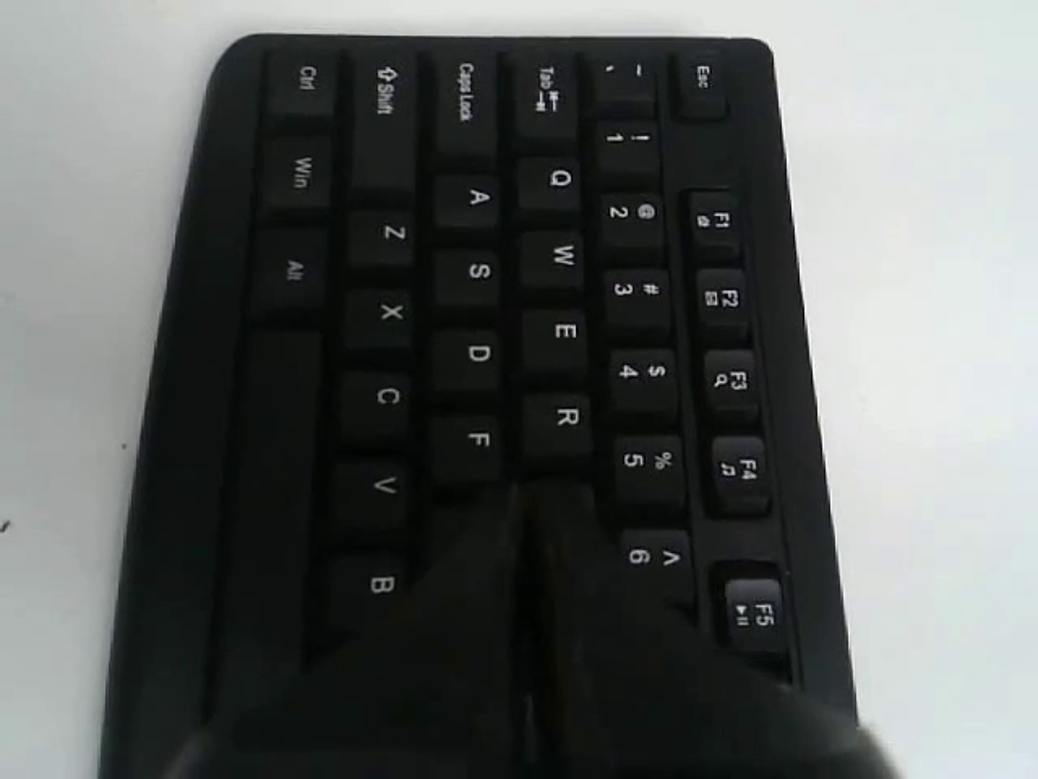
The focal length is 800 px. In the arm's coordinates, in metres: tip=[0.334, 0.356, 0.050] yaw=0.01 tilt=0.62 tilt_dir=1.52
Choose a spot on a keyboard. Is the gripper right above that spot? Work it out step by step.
Keyboard: at (477, 263)
Going straight down, the gripper lands at: (511, 578)
Gap right in the picture ≈ -0.008 m
Gap up in the picture ≈ 0.067 m
Picture right, in the arm's axes = (cos(yaw), sin(yaw)) = (cos(0.01), sin(0.01)) = (1.000, 0.010)
Picture up, in the arm's axes = (-sin(yaw), cos(yaw)) = (-0.010, 1.000)
Move = gap right · picture right + gap up · picture up = -0.008 · (1.000, 0.010) + 0.067 · (-0.010, 1.000) = (-0.009, 0.067) m
New position = tip + move = (0.334, 0.356) + (-0.009, 0.067) = (0.325, 0.423) m
Length of the move = √((-0.009)² + 0.067²) = 0.068 m
Lined up (within 0.02 m)? 0.068 ≥ 0.02, so no
